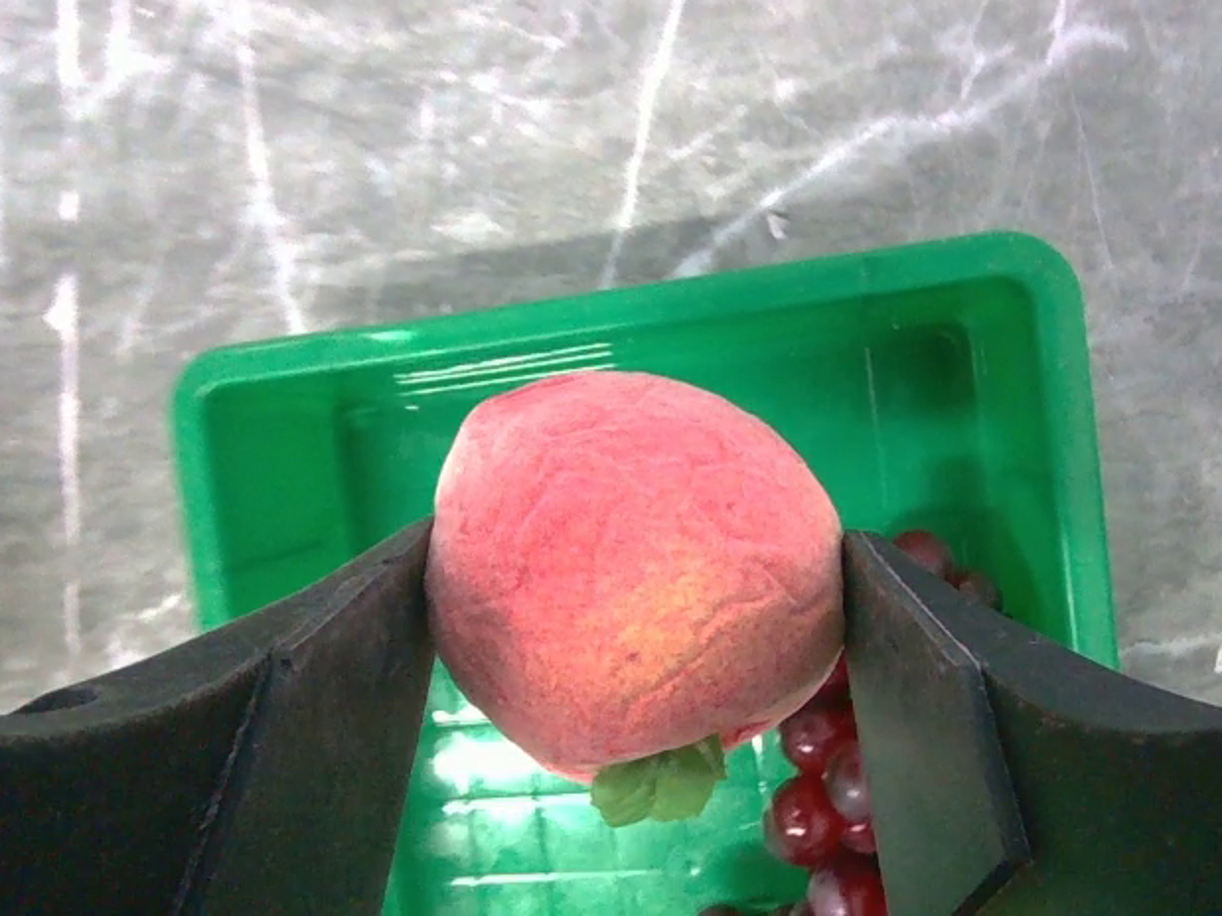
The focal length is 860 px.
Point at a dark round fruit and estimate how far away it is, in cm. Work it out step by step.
Location: (802, 818)
Endpoints: (779, 788), (823, 863)
Span in the image = sqrt((823 - 779)**2 + (863 - 788)**2) = 87 px
Actual span ~ 2.3 cm
Distance = focal length * actual span / span in the image = 860 * 2.3 / 87 = 22.7 cm
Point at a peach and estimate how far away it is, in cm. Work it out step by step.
Location: (632, 559)
Endpoints: (427, 587), (839, 571)
Span in the image = sqrt((839 - 427)**2 + (587 - 571)**2) = 412 px
Actual span ~ 6.2 cm
Distance = focal length * actual span / span in the image = 860 * 6.2 / 412 = 12.9 cm
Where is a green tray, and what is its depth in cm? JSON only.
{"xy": [901, 352], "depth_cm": 27.0}
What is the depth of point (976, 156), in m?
0.267
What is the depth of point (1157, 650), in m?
0.266
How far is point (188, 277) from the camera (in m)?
0.305
